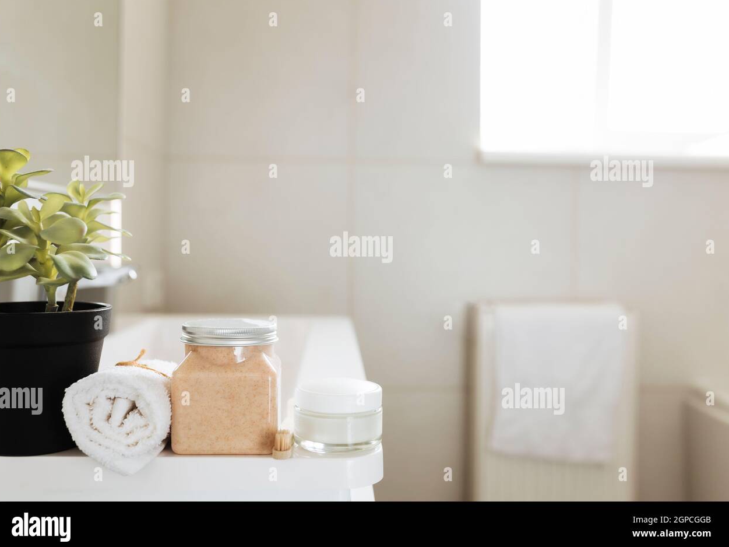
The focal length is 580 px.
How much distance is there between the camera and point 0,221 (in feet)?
1.50

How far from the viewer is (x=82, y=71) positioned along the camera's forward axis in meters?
1.01

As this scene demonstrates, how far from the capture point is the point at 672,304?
1.58 meters

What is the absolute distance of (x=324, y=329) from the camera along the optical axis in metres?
1.15

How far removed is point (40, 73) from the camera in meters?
0.87

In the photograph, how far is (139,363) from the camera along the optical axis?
1.58 ft

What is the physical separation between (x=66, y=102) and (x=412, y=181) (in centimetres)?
84

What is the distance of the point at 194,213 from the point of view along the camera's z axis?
1515mm

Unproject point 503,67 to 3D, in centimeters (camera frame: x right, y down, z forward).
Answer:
(38, -56, 161)

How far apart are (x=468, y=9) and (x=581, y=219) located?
24.6 inches

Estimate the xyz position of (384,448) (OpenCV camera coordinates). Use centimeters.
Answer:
(5, 46, 154)

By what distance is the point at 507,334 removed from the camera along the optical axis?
1.42 m

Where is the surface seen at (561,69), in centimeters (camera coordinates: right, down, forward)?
(55, -57, 163)

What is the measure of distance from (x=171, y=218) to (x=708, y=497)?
1.54m

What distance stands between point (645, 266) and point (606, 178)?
0.26 meters

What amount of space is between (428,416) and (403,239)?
472mm

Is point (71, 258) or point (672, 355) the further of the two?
point (672, 355)

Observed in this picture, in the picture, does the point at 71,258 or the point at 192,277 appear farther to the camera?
the point at 192,277

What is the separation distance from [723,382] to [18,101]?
1.74 metres

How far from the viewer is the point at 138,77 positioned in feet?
4.12

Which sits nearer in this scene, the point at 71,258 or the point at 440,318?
the point at 71,258
